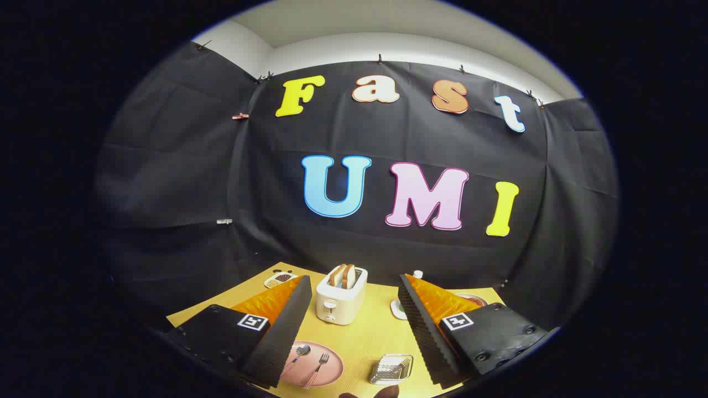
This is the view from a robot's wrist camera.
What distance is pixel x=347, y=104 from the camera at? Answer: ~28.6 in
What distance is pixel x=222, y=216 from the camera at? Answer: ~31.5 in
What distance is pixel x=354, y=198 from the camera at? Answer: ~30.4 in
